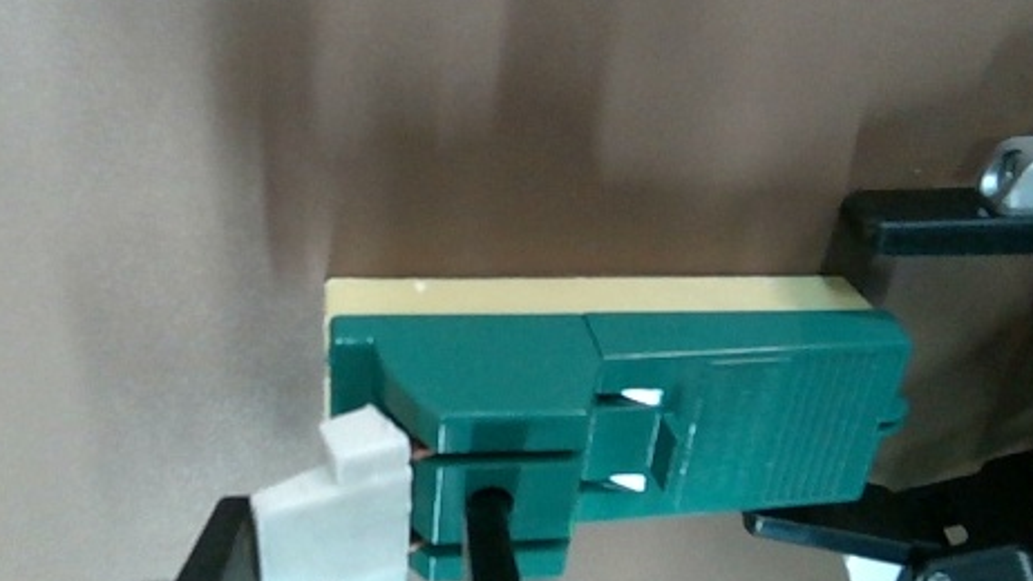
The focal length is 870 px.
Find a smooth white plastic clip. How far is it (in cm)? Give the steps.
Location: (334, 526)
Endpoints: (253, 505), (410, 505)
Span in the image = 410 - 253 = 157 px
Physical span ≈ 2.8 cm
Depth = focal length · physical span / span in the image = 870 · 2.8 / 157 = 15.5 cm
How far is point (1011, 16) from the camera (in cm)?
17.5
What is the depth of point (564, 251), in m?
0.19
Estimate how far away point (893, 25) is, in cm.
17.3
